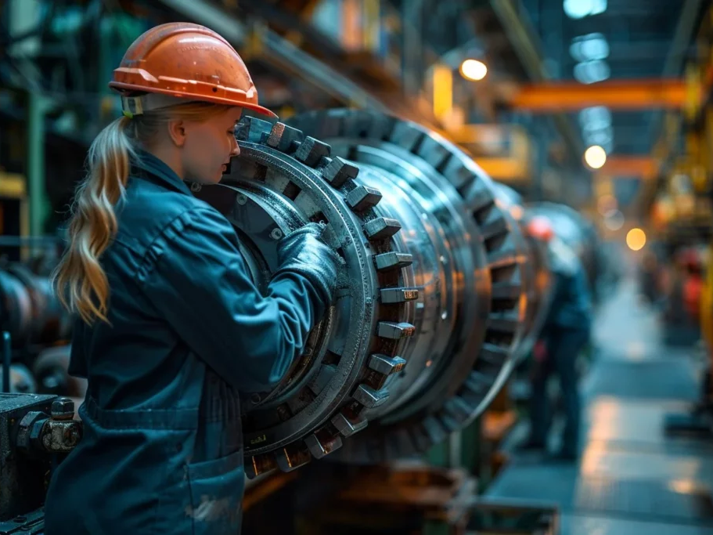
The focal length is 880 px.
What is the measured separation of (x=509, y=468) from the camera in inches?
218

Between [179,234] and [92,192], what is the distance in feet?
0.64

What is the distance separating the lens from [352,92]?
19.7 feet

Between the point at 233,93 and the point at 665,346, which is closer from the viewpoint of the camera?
the point at 233,93

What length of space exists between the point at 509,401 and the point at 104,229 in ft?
19.2

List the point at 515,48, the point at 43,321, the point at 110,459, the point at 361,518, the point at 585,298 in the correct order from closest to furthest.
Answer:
the point at 110,459 < the point at 361,518 < the point at 43,321 < the point at 585,298 < the point at 515,48

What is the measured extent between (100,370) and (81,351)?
154 mm

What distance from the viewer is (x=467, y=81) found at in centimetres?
1063

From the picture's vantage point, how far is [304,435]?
1968mm

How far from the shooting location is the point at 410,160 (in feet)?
9.34

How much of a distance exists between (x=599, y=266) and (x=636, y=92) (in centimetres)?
271

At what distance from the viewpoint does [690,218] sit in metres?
9.87

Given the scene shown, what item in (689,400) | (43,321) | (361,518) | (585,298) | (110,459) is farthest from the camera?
(689,400)

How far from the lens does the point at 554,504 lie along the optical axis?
13.4 feet

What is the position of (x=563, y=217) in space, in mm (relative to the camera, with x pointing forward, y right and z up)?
(9677, 2285, 552)

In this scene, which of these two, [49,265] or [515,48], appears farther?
[515,48]

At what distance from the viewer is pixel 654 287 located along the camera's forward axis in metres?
21.8

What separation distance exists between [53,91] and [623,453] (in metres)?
4.98

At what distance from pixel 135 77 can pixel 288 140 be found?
1.55 feet

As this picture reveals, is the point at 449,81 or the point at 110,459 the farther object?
the point at 449,81

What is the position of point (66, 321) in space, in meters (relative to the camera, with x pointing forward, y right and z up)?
(4.30, -1.43, -0.27)

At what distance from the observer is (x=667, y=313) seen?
604 inches

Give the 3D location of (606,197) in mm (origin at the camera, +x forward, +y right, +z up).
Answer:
(28554, 8137, 2263)
